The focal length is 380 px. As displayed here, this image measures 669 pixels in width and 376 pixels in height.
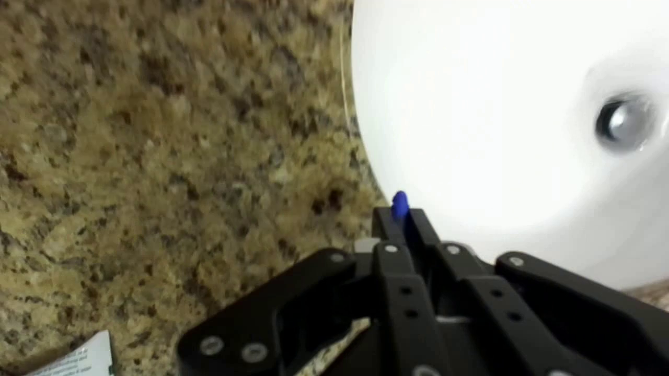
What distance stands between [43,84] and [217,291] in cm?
15.4

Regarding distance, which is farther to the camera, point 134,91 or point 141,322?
point 141,322

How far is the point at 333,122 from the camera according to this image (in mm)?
221

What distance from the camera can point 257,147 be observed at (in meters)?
0.223

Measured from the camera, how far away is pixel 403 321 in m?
0.086

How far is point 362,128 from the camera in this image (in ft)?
0.734

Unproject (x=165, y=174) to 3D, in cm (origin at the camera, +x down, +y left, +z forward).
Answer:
(-0.9, 9.9, 22.5)

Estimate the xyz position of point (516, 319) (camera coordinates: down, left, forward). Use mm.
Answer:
(30, -42, 88)

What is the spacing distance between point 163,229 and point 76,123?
0.251ft

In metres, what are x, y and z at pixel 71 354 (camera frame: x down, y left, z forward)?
(0.103, 0.163, 0.239)

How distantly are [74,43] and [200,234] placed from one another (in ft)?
0.411

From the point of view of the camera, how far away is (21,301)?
0.792ft

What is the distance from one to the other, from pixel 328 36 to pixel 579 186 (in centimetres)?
22.1

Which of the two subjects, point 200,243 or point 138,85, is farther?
point 200,243

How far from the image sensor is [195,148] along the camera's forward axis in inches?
8.76

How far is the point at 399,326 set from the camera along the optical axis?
84mm

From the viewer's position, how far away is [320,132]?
222mm

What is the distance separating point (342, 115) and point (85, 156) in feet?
0.492

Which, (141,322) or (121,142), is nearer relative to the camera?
(121,142)

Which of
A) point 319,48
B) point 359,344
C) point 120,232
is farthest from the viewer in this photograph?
point 120,232

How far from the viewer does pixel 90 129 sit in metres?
0.218

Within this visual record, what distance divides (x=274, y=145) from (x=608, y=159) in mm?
255

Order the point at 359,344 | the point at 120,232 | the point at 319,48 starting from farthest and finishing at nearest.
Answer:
the point at 120,232 > the point at 319,48 > the point at 359,344
